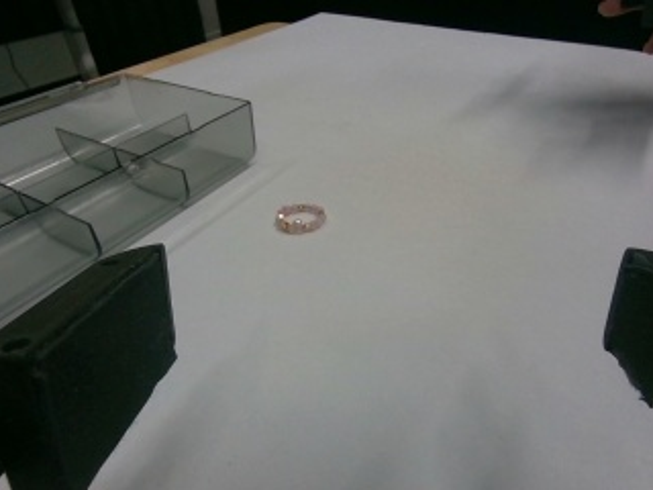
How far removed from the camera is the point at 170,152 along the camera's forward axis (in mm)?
238

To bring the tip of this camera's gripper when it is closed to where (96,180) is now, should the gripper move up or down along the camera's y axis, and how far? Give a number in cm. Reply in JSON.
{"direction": "up", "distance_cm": 3.7}

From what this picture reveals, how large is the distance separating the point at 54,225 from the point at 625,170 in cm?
33.3

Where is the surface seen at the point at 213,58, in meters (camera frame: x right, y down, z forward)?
(-0.127, -0.210, 0.504)

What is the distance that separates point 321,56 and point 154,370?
47.9 cm

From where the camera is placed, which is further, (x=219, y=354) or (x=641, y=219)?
(x=641, y=219)

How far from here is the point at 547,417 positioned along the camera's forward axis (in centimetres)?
15.5

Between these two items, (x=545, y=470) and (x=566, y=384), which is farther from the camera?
(x=566, y=384)

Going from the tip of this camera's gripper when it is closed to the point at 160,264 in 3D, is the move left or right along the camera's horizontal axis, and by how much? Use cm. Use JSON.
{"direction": "left", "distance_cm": 4.6}

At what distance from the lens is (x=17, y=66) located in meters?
1.332

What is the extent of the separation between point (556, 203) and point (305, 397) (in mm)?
190

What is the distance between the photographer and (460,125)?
345 millimetres

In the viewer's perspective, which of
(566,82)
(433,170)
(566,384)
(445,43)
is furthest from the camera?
(445,43)

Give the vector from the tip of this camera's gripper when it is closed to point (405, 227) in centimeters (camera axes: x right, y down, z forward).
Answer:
(2.9, -1.7, 13.2)

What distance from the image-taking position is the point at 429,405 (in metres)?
0.161

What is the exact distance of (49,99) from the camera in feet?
0.983

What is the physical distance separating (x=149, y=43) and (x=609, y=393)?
1.728 meters

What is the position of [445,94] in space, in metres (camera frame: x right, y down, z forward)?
(0.109, -0.136, 0.397)

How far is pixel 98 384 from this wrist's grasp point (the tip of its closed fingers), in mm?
68

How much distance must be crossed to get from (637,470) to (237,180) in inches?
9.80

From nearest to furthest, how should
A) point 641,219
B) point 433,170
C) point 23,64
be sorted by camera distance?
point 641,219, point 433,170, point 23,64

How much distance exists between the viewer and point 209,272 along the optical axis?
0.222 metres

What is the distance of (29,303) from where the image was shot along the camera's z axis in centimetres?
20.4

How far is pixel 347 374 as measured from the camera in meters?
0.173

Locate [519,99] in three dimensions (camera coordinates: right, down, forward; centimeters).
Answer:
(17.1, -12.9, 38.3)

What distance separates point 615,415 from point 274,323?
5.36 inches

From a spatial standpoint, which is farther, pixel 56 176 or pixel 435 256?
pixel 56 176
